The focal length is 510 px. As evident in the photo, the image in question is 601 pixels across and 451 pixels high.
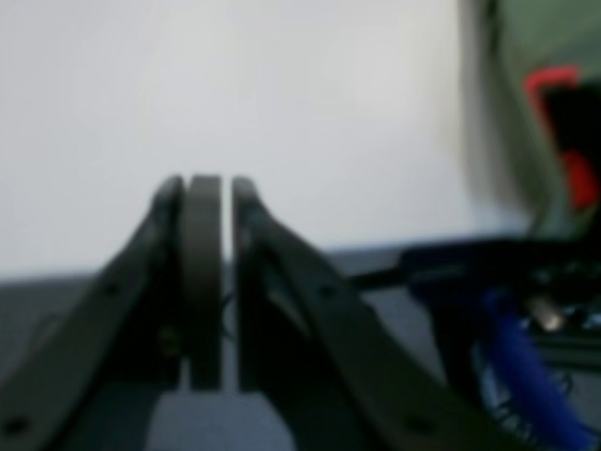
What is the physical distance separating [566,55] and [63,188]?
0.219 metres

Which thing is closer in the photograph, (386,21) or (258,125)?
(258,125)

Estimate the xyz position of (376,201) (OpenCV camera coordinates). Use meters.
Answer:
(0.026, -0.008, 0.188)

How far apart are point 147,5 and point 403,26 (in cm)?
10.1

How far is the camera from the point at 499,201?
0.700 feet

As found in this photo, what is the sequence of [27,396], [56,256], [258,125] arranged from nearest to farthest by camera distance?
1. [27,396]
2. [56,256]
3. [258,125]

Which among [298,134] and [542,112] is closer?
[298,134]

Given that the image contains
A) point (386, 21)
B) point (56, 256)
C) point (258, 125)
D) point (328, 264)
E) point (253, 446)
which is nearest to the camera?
point (328, 264)

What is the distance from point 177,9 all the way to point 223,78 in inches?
1.10

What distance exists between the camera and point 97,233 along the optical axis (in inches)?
5.59

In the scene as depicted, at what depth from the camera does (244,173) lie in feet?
0.549

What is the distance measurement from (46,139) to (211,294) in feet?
0.273

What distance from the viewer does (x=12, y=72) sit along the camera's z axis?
14.2cm

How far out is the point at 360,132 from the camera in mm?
192

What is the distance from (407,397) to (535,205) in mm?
169

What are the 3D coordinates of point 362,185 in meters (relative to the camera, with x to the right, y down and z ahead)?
(0.021, -0.014, 0.187)

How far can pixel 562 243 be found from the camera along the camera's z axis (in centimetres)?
22.3

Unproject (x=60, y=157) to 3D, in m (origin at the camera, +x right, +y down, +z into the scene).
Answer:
(-0.071, -0.020, 0.142)

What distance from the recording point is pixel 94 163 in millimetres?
146

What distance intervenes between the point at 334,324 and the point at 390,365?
0.42 inches

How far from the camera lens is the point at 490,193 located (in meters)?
0.212

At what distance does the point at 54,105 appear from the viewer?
0.145 metres
